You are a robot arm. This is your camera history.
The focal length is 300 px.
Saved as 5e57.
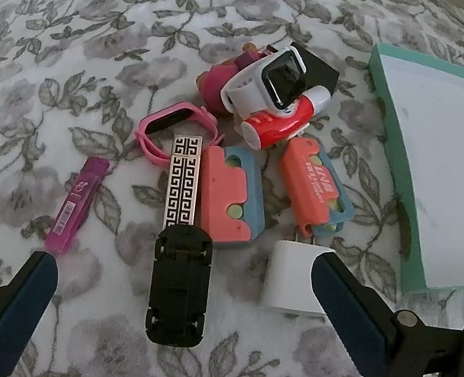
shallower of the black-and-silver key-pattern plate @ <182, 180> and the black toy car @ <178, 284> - the black toy car
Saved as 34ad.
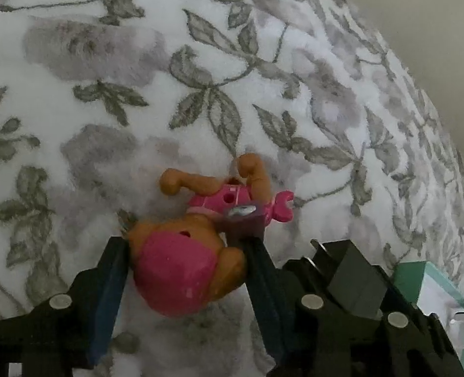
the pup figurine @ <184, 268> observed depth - 10.0 cm
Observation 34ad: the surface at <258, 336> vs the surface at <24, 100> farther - the surface at <258, 336>
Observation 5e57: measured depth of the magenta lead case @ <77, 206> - 19.9 cm
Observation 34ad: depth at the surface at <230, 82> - 16.7 cm
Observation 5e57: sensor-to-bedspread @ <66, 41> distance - 29.1 cm
